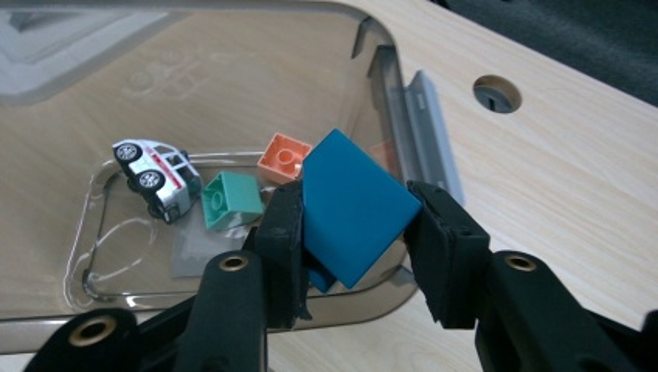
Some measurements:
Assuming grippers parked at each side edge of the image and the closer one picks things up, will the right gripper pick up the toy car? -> No
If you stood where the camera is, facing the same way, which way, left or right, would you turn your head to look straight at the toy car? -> Left
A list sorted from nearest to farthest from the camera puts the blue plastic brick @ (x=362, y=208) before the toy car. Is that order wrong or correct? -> Correct
